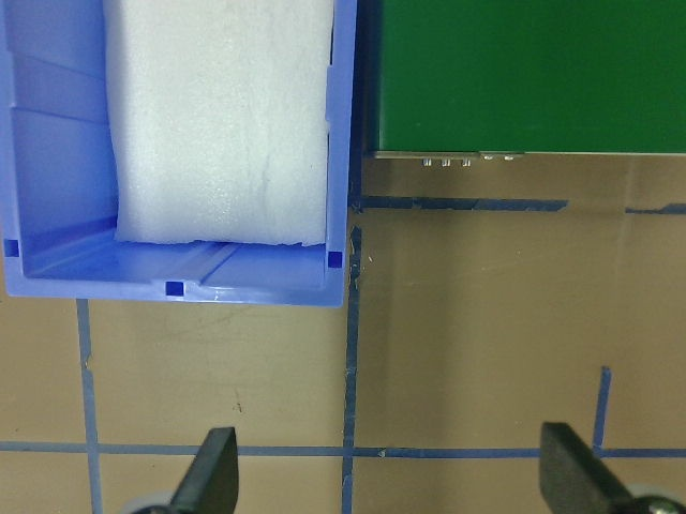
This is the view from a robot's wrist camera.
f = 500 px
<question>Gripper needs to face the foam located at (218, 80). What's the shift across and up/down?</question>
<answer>left by 4.4in / up by 6.6in</answer>
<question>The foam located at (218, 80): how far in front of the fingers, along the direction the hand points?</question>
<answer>9.3in</answer>
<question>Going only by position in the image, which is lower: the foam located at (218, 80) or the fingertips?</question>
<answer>the fingertips</answer>
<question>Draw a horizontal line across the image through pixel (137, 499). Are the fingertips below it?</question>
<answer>no</answer>
